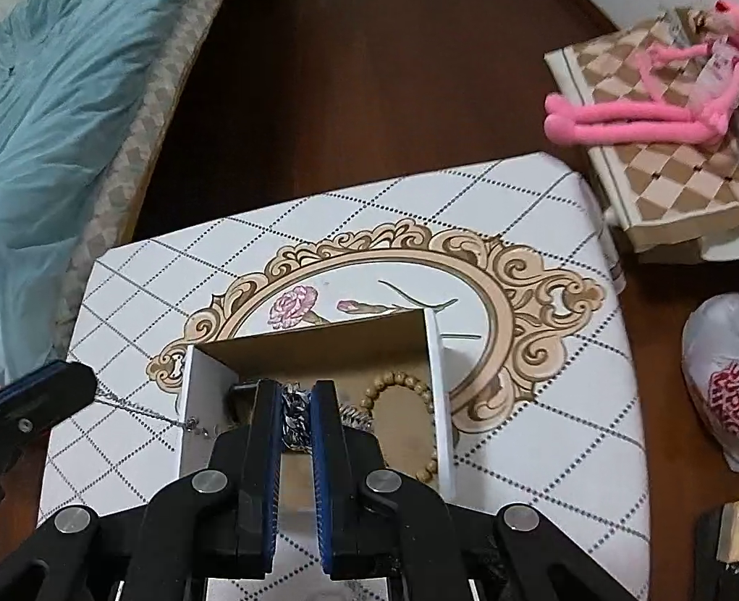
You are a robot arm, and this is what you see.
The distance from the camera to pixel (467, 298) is 14 inches.
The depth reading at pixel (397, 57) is 48 inches.
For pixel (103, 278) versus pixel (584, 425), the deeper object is pixel (103, 278).
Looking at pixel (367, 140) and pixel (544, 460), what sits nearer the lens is pixel (544, 460).
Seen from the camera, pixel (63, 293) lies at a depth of 19 inches.
